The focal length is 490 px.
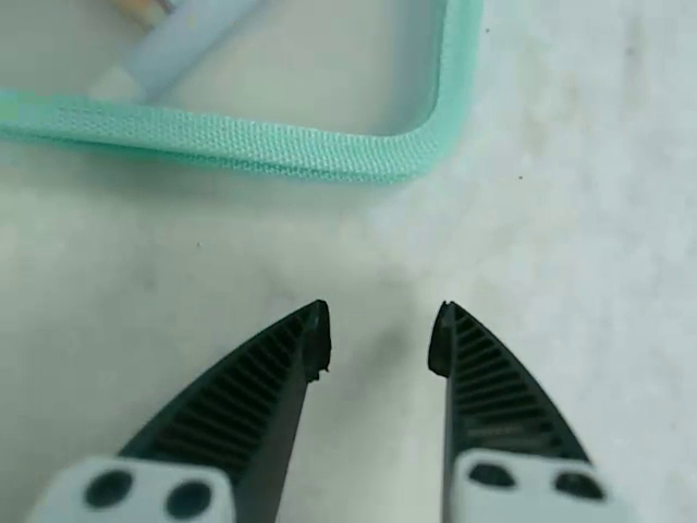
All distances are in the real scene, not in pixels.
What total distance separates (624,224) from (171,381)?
0.554ft

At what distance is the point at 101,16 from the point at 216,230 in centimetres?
8.5

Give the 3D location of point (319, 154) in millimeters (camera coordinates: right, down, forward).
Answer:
(-12, -34, 156)

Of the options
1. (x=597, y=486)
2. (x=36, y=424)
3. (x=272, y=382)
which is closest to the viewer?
(x=597, y=486)

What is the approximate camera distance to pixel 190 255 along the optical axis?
16.9 centimetres

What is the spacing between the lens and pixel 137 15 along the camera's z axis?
0.17m

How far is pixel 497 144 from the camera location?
17.9 centimetres

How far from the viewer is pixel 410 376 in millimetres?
170

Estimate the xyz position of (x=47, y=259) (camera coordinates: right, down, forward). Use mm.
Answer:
(-106, -1, 168)

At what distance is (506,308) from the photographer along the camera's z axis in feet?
0.57

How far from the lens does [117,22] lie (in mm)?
173

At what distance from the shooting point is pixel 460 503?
0.07 m

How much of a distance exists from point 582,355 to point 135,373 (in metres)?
0.15

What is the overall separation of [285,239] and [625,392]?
13.2 centimetres

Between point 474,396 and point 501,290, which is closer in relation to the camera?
point 474,396

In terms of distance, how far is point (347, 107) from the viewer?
0.18 meters

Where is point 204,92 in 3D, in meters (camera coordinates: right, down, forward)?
(-0.055, -0.060, 0.175)

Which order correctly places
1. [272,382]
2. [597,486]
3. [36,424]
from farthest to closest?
1. [36,424]
2. [272,382]
3. [597,486]

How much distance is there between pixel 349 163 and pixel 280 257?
1.61 inches

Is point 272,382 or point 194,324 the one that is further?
point 194,324

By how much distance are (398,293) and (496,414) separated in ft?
0.27

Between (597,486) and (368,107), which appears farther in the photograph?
(368,107)

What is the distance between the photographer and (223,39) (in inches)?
6.94
